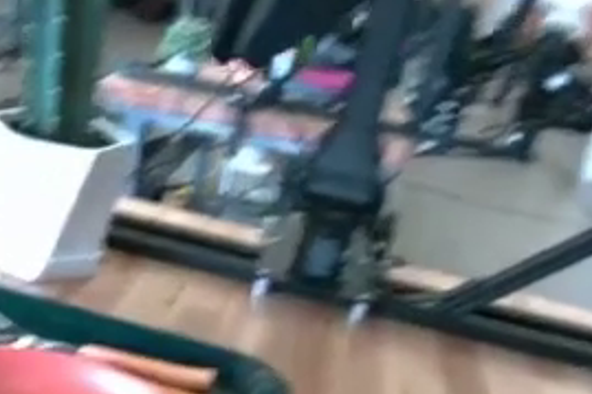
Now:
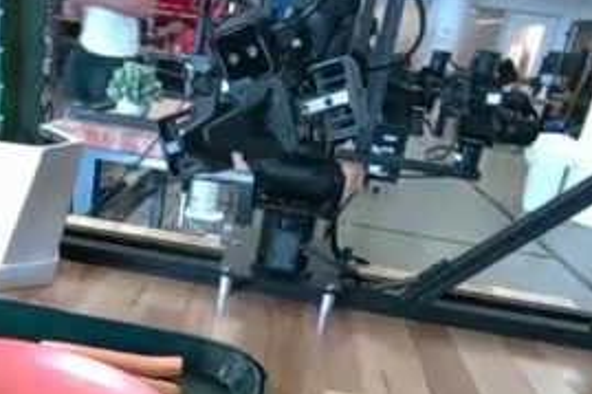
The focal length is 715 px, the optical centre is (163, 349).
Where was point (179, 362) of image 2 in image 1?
[210, 376]
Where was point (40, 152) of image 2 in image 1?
[93, 156]
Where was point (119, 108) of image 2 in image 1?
[171, 65]
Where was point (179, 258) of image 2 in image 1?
[219, 254]
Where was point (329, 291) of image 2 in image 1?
[362, 301]
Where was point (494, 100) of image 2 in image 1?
[558, 82]
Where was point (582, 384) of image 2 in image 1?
out of view
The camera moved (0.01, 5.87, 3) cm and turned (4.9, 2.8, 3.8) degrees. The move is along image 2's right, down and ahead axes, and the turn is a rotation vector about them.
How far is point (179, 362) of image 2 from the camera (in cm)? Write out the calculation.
Match in image 1: (210, 376)
Lens distortion: small
Corrected for the turn = (210, 376) rotated by (-4.9, -2.8, -3.8) degrees = (179, 435)
Shift in y = 435 − 362 = 73 px
Pixels from centre = 435 − 349 = 86 px
Depth = (focal length × move down − pixels from centre × move ahead) / shift = (715 × 5.87 − 86 × 3) / 73 = (4197.05 − 258) / 73 = 3939.05 / 73 = 54.0 cm
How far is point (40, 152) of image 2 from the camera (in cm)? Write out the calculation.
Match in image 1: (93, 156)
Lens distortion: small
Corrected for the turn = (93, 156) rotated by (-4.9, -2.8, -3.8) degrees = (49, 225)
Shift in y = 225 − 152 = 73 px
Pixels from centre = 225 − 349 = -124 px
Depth = (focal length × move down − pixels from centre × move ahead) / shift = (715 × 5.87 − (-124) × 3) / 73 = (4197.05 − (-372)) / 73 = 4569.05 / 73 = 62.6 cm
